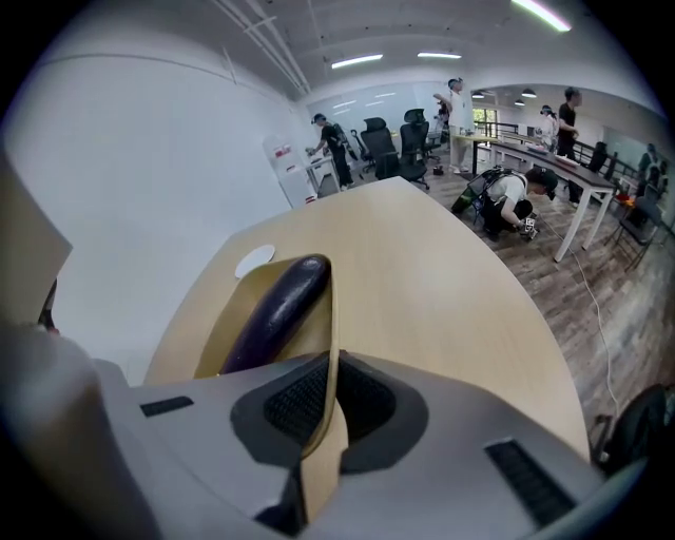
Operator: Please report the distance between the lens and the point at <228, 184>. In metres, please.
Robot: The point at <228, 184> sits about 0.861 m away.
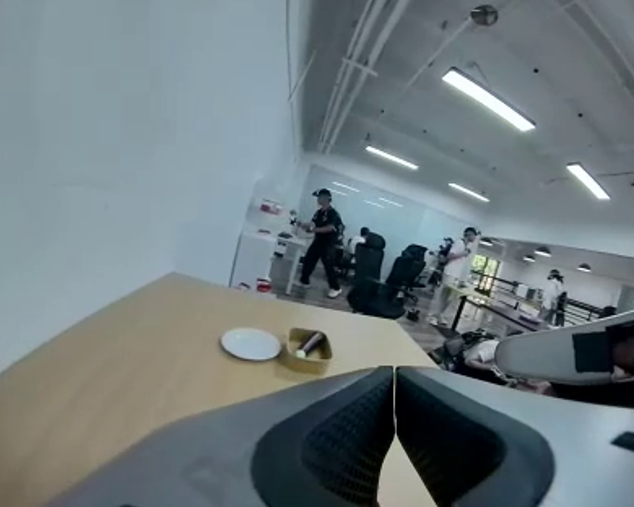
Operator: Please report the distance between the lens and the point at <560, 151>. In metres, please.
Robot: The point at <560, 151> sits about 2.579 m away.
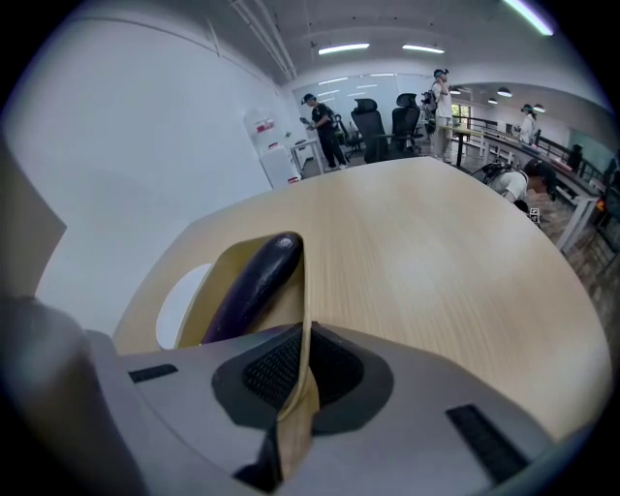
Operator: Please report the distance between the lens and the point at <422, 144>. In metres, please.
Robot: The point at <422, 144> sits about 2.767 m away.
